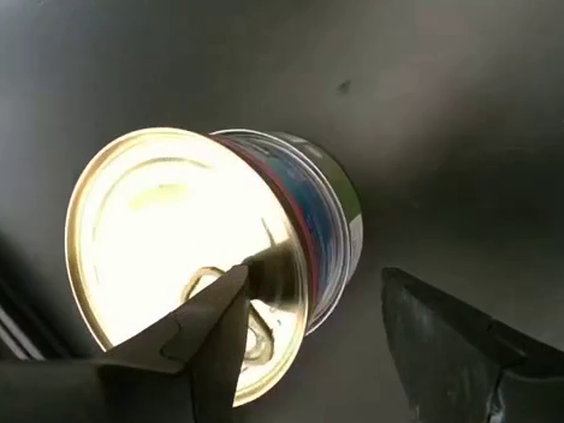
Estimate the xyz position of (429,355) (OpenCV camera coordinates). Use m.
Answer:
(0.026, 0.026, 0.070)

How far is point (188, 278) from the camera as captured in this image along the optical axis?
104 mm

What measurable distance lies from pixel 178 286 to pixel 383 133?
0.10 m

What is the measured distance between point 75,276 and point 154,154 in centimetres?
5.1

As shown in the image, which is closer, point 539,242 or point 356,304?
point 539,242

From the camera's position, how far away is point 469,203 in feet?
0.48

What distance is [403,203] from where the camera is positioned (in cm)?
15.4

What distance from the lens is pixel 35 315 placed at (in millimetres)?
249

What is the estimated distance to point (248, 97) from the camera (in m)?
0.17

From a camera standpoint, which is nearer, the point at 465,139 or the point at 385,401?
the point at 465,139

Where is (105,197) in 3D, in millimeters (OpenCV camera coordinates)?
(-50, -4, 108)

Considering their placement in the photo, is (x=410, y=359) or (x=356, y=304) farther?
(x=356, y=304)

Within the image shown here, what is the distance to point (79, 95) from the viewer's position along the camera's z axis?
20.3cm

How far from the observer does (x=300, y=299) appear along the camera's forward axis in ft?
0.32

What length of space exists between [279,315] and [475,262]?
0.292 feet

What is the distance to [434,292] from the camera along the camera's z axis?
0.08 meters

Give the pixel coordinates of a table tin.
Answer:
(205,279)

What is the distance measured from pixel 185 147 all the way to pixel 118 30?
0.13m
